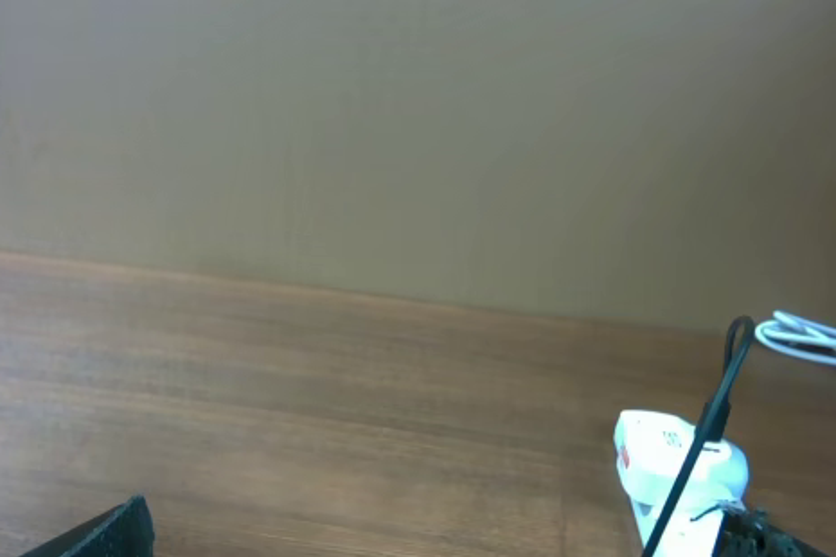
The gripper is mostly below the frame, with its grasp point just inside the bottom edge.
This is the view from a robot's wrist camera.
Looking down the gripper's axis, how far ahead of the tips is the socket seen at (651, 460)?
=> ~20.3 centimeters.
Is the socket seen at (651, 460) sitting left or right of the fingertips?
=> Right.
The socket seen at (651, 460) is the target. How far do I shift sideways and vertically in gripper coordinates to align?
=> Right: 12.5 centimeters, down: 14.3 centimeters.
